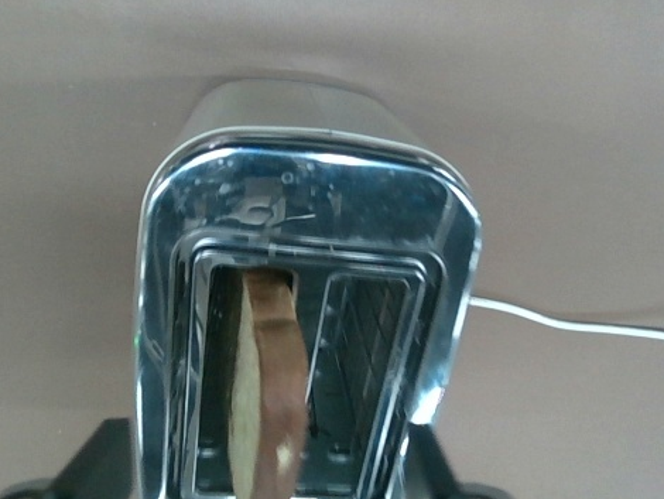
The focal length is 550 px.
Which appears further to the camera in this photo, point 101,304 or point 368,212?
point 101,304

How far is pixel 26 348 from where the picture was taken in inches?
17.46

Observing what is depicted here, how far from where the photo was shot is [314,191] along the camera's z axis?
0.226 meters

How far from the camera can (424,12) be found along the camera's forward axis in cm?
37.4

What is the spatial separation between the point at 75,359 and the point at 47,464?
124 mm

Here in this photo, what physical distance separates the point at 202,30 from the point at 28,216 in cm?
19.0

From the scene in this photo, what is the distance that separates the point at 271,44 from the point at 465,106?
0.485ft

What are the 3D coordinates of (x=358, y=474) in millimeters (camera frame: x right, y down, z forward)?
(15, 128, 313)

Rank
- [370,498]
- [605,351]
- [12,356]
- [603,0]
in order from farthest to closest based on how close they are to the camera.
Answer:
[605,351] > [12,356] > [603,0] > [370,498]

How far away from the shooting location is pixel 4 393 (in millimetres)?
459

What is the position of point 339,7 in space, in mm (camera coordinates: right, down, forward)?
(5, -163, 366)

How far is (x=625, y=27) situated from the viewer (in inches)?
15.58

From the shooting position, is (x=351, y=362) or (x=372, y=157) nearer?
(x=372, y=157)

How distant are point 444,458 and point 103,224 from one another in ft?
1.150

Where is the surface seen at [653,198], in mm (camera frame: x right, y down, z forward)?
(264, -42, 457)

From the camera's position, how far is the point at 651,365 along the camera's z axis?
1.742 feet

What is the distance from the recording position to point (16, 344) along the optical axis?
0.441m

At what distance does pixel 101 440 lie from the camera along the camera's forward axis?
0.152m

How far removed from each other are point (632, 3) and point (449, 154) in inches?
6.36

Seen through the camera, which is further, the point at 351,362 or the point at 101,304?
the point at 101,304

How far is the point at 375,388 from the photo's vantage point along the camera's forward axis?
296 millimetres

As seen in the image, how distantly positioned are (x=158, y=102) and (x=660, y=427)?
0.568m

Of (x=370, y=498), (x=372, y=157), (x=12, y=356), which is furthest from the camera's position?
(x=12, y=356)
